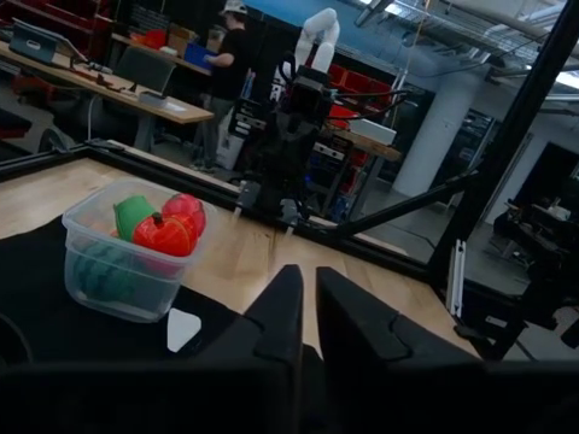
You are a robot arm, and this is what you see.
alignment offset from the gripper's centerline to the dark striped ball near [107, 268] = left 15.4 centimeters, down 9.8 centimeters
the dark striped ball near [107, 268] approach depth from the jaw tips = 20.3 centimeters
